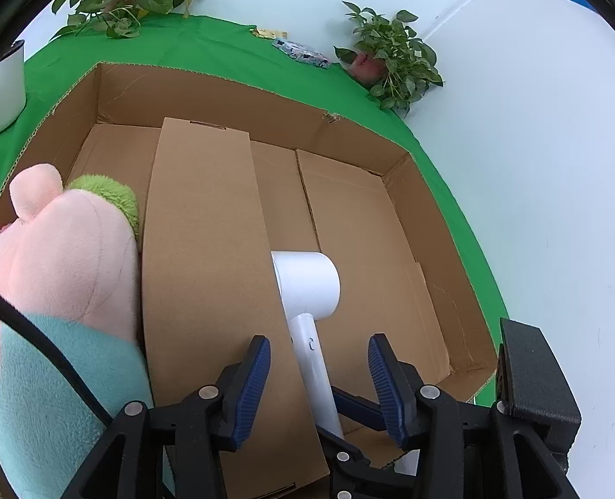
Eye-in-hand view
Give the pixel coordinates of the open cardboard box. <231, 81>
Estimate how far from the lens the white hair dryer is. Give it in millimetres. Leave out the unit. 183
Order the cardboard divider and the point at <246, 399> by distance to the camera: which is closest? point at <246, 399>
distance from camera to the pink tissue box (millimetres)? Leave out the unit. Can't see any pink tissue box.
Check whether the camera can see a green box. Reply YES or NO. NO.
